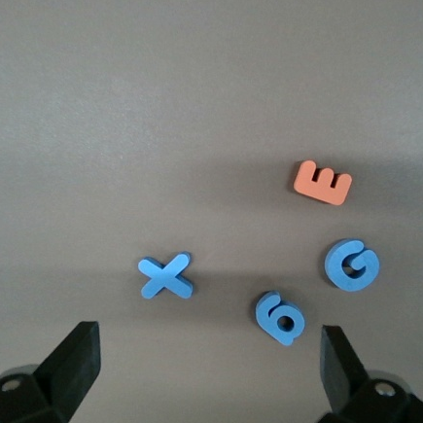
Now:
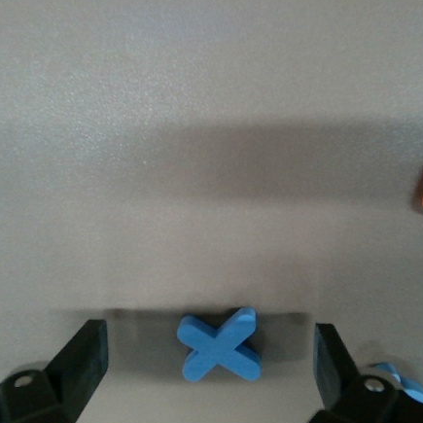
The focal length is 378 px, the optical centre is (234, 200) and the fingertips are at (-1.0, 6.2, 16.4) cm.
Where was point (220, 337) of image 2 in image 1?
[166, 268]
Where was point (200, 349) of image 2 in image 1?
[153, 276]
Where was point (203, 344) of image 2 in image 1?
[155, 273]
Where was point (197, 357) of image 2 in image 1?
[151, 282]
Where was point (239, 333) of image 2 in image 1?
[178, 265]
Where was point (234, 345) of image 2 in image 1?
[175, 274]
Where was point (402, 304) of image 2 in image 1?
[282, 252]
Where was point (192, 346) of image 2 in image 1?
[147, 274]
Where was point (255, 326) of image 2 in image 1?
[188, 262]
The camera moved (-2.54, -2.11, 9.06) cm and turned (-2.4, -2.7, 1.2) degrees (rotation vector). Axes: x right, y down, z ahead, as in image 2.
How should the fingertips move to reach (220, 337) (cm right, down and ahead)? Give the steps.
Same point in image 1: (166, 268)
Lens distortion: small
Without the rotation = (166, 268) rotated by (2.4, 2.7, -1.2) degrees = (186, 253)
Shift in y = 253 - 337 = -84 px
Pixels from centre = 253 - 200 = 53 px
Depth = (focal length * move down - pixels from centre * move ahead) / shift = (378 * (-2.11) - 53 * 9.06) / (-84) = (-797.58 - 480.18) / (-84) = -1277.76 / (-84) = 15.2 cm
Right of the camera = (x - centre x) * depth / focal length = (220 - 234) * 15.2 / 378 = -0.6 cm
Down from the camera = (y - centre y) * depth / focal length = (337 - 200) * 15.2 / 378 = 5.5 cm
Offset = (right, down, depth) - fingertips = (-0.6, 5.5, 15.2) - (-1.0, 6.2, 16.4) = (0.4, -0.7, -1.2) cm
Would the fingertips close on that exact spot? yes
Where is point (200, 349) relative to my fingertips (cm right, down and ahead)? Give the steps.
Same point in image 1: (153, 276)
Lens distortion: small
Without the rotation = (153, 276) rotated by (2.4, 2.7, -1.2) degrees = (173, 261)
Shift in y = 261 - 349 = -88 px
Pixels from centre = 261 - 200 = 61 px
Depth = (focal length * move down - pixels from centre * move ahead) / shift = (378 * (-2.11) - 61 * 9.06) / (-88) = (-797.58 - 552.66) / (-88) = -1350.24 / (-88) = 15.3 cm
Right of the camera = (x - centre x) * depth / focal length = (200 - 234) * 15.3 / 378 = -1.4 cm
Down from the camera = (y - centre y) * depth / focal length = (349 - 200) * 15.3 / 378 = 6.0 cm
Offset = (right, down, depth) - fingertips = (-1.4, 6.0, 15.3) - (-1.0, 6.2, 16.4) = (-0.4, -0.2, -1.1) cm
Would the fingertips close on that exact spot? yes
